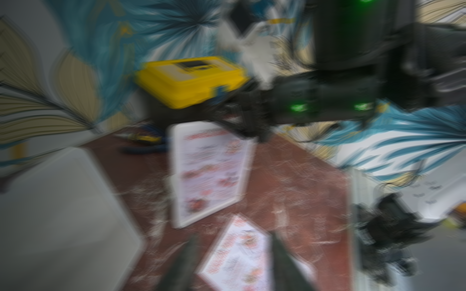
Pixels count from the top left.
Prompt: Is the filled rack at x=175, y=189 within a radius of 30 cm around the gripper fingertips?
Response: Yes

